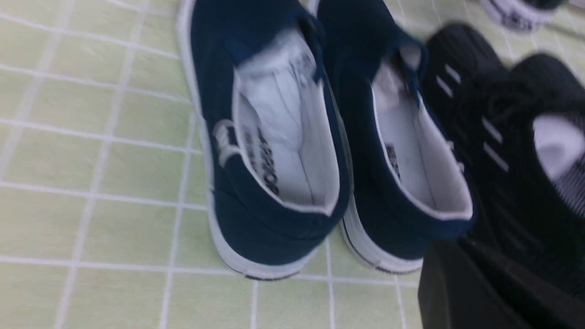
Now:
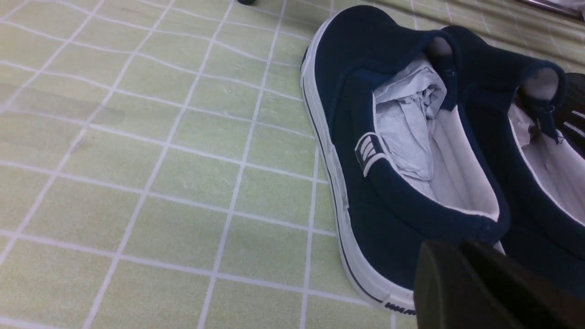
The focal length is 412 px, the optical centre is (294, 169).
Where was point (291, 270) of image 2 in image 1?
[157, 250]
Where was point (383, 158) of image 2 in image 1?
[236, 153]
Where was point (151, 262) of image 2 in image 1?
[6, 257]
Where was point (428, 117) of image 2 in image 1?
[302, 84]
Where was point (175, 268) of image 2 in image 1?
[32, 262]
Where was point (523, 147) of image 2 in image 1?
[394, 108]
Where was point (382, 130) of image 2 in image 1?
[256, 100]
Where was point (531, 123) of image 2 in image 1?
[401, 86]
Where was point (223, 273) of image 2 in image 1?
[84, 262]
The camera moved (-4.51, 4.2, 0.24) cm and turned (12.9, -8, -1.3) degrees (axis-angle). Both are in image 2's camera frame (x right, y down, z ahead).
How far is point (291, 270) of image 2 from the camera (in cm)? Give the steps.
In image 1: (157, 250)
Lens distortion: small
With the camera's turn undone = (157, 250) rotated by (-12.9, 8, 1.3) degrees = (208, 345)
Shift in x = 208 - 291 = -83 px
Pixels from centre = 208 - 294 = -86 px
Depth = (focal length × move right - pixels from centre × move ahead) / shift = (412 × (-4.51) - (-86) × 0.24) / (-83) = (-1858.12 - (-20.64)) / (-83) = -1837.48 / (-83) = 22.1 cm
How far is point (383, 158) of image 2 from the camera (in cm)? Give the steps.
In image 1: (236, 153)
Lens distortion: small
With the camera's turn undone = (236, 153) rotated by (-12.9, 8, 1.3) degrees = (293, 246)
Shift in x = 293 - 383 = -90 px
Pixels from centre = 293 - 294 = -1 px
Depth = (focal length × move right - pixels from centre × move ahead) / shift = (412 × (-4.51) - (-1) × 0.24) / (-90) = (-1858.12 - (-0.24)) / (-90) = -1857.88 / (-90) = 20.6 cm
